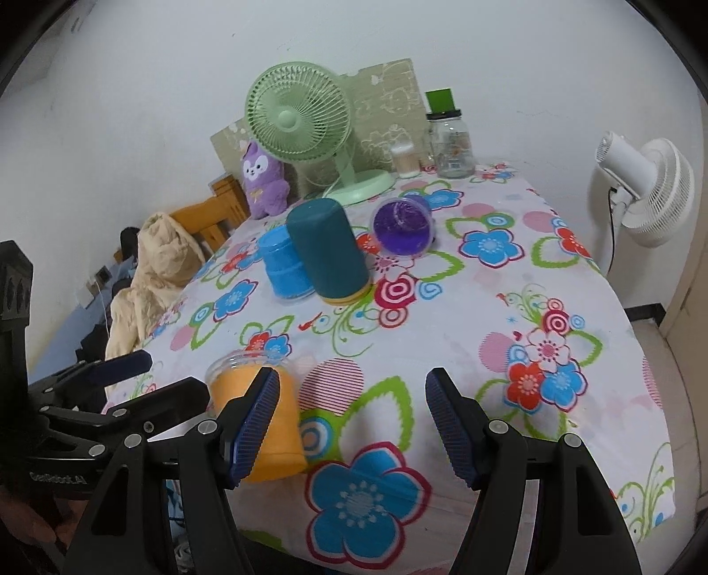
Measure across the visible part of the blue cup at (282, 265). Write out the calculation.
True size ≈ 9.0 cm
Edges: (267, 231), (297, 297)
Size in pixels = sqrt((297 - 267)^2 + (297 - 231)^2) = 72 px
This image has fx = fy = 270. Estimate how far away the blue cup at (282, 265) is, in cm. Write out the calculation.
Depth = focal length * true size / size in pixels = 270 * 9.0 / 72 = 33.8 cm
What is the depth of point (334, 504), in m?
0.148
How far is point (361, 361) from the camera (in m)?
0.238
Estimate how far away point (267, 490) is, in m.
0.167
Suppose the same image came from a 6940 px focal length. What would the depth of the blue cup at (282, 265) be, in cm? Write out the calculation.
Depth = focal length * true size / size in pixels = 6940 * 9.0 / 72 = 867.5 cm
